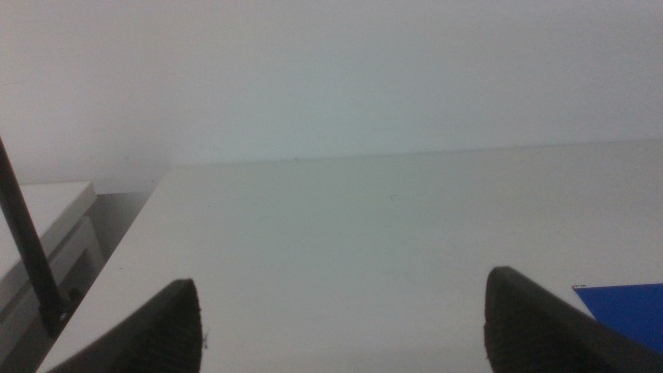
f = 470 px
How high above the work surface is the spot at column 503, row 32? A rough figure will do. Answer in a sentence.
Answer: It's 16 centimetres up.
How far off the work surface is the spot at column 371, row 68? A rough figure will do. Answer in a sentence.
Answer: It's 12 centimetres up.
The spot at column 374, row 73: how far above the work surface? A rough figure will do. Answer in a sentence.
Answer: It's 12 centimetres up.
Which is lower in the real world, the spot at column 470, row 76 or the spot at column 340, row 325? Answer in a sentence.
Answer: The spot at column 340, row 325 is lower.
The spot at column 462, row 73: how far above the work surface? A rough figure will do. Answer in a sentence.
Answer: Its height is 11 centimetres.
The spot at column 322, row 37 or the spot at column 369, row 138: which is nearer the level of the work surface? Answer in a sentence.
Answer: It's the spot at column 369, row 138.
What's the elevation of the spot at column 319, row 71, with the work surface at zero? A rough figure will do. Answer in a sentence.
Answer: It's 12 centimetres up.
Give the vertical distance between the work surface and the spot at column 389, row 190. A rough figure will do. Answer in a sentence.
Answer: It's 0 centimetres up.
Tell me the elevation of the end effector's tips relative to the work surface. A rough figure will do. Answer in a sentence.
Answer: I'd estimate 17 centimetres.
